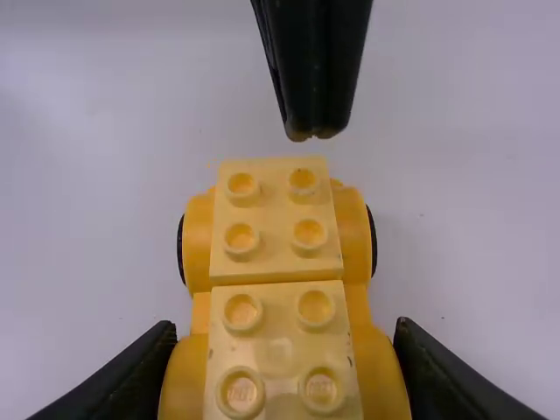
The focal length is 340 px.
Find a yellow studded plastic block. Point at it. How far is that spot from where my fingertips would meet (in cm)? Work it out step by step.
Where the fingertips would meet: at (283, 339), depth ≈ 9.5 cm
Yellow studded plastic block: at (281, 362), depth ≈ 7.2 cm
Forward = object depth - fingertip depth = 7.2 - 9.5 = -2.3 cm
Right of the fingertips ≈ -0.1 cm
Down from the fingertips ≈ -0.3 cm
Total distance = √(forward² + right² + down²) = √((-2.3)² + (-0.1)² + (-0.3)²) = 2.3 cm
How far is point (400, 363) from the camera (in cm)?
8.6
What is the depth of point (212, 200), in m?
0.105
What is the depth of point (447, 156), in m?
0.159
